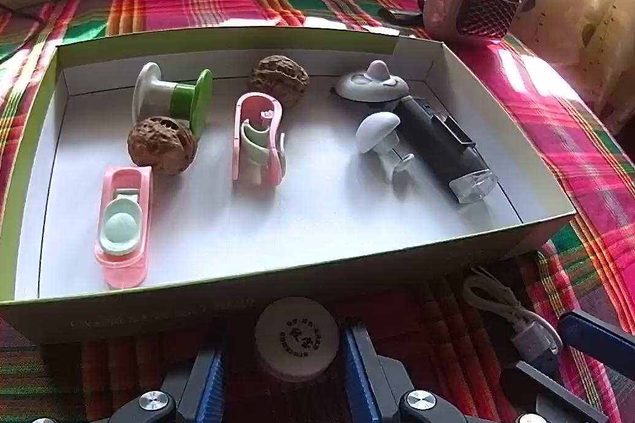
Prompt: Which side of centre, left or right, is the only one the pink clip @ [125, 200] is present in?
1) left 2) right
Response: 1) left

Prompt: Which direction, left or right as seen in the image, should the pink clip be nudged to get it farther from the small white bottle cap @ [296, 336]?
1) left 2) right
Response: 1) left

